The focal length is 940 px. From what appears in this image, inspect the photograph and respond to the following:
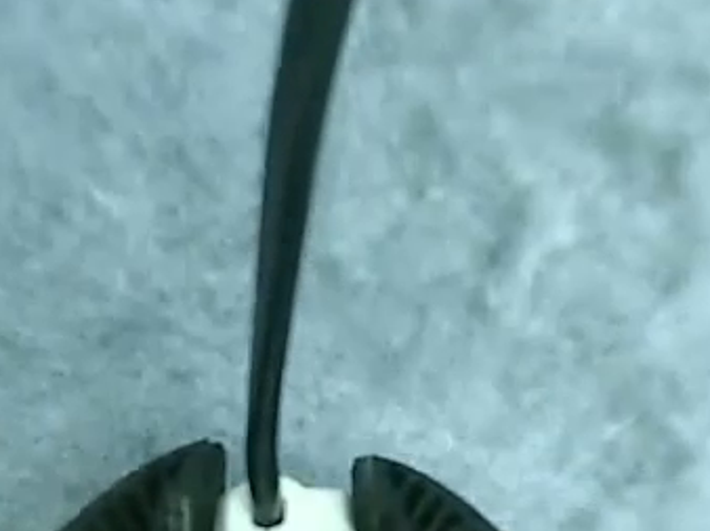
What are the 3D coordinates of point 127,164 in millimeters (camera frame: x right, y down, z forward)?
(-29, -13, 119)

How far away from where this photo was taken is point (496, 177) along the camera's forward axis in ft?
0.39

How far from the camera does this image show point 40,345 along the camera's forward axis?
0.432ft

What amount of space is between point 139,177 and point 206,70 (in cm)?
1.7

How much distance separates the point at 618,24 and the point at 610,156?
0.02 metres

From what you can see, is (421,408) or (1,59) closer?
(1,59)

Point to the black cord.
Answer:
(311, 114)

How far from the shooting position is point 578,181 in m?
0.12

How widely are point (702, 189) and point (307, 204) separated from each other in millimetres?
49

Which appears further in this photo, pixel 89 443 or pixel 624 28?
pixel 89 443

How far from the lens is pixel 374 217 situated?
0.12 metres

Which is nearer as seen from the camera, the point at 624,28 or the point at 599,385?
the point at 624,28

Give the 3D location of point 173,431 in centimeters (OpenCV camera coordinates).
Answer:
(-2.7, 2.4, 13.8)

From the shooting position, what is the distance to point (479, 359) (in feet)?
0.43

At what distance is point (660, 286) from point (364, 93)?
47mm

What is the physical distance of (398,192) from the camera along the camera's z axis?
12.0 cm

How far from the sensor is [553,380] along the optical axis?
0.13 m

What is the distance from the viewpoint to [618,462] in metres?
0.14
